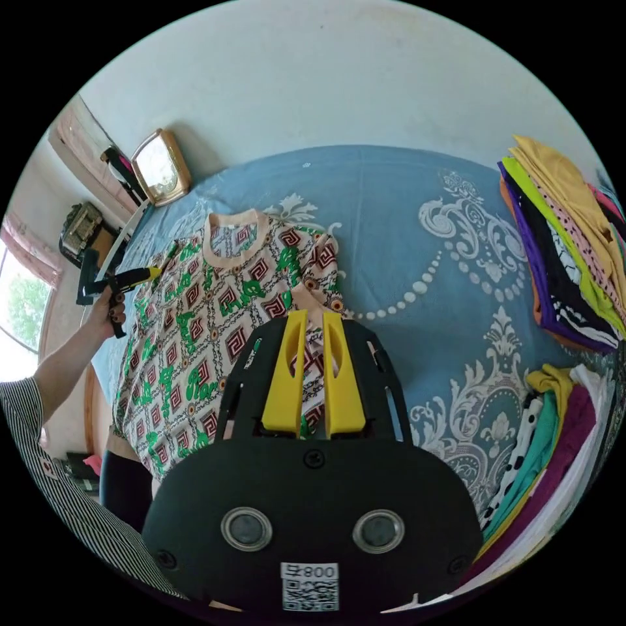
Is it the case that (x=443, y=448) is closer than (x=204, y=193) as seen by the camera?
Yes

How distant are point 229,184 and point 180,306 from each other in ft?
1.875

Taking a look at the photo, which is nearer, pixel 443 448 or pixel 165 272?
pixel 443 448

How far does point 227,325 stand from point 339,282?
0.801 feet

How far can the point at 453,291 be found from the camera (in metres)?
0.269

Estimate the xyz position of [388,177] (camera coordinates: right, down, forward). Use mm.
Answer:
(205, -392, 393)

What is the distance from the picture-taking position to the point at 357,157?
45.2cm

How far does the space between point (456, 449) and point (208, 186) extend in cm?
124.7

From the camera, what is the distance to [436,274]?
287 millimetres

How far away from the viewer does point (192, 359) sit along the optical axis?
0.360m

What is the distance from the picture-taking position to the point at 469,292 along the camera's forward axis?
10.18 inches

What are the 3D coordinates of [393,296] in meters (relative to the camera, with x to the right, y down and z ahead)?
(0.137, -0.040, 0.297)

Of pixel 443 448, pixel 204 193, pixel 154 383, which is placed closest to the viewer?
pixel 443 448

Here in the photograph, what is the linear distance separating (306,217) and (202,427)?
0.529 metres

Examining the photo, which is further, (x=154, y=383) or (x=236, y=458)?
(x=154, y=383)

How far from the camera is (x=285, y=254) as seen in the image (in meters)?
0.378

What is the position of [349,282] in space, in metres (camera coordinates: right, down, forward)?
(0.065, -0.067, 0.326)

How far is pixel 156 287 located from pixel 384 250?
712 millimetres

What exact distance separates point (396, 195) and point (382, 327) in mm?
342

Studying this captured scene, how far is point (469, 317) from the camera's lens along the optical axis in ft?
0.808

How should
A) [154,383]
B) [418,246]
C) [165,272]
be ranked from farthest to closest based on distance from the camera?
[165,272]
[154,383]
[418,246]

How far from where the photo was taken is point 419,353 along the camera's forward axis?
25.5cm

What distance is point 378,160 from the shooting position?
42.7 centimetres
